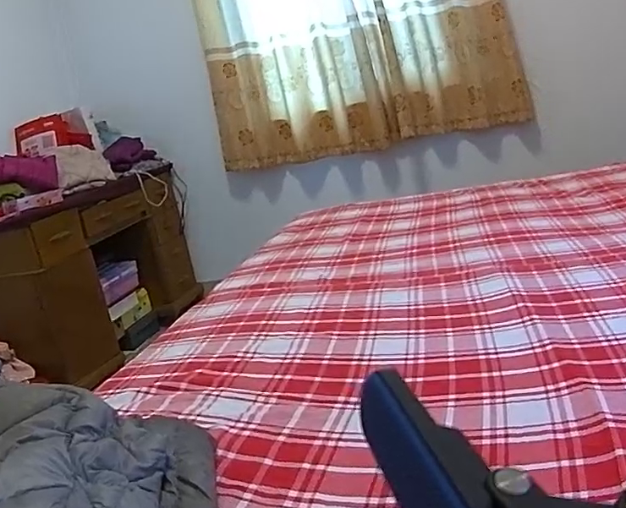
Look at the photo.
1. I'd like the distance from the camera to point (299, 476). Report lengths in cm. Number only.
44.6
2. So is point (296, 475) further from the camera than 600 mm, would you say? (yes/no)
no
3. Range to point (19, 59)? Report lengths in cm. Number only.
209.8
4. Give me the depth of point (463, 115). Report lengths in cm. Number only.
211.5
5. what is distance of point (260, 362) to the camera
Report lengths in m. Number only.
0.689
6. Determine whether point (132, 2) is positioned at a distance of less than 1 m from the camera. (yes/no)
no
